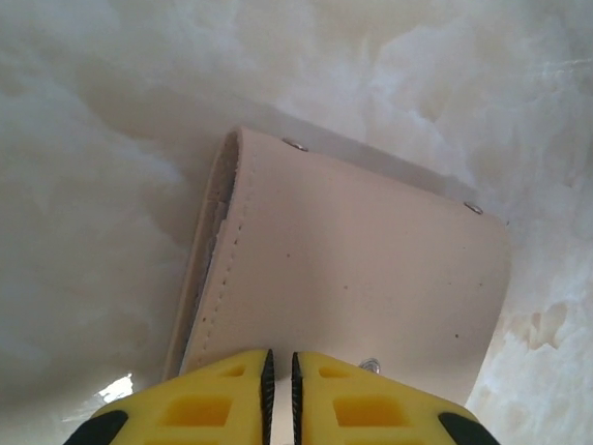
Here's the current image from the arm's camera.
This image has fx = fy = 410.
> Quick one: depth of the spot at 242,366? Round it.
approx. 0.08 m
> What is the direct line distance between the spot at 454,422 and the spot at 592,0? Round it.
approx. 0.20 m
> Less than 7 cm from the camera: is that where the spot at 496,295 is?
nope
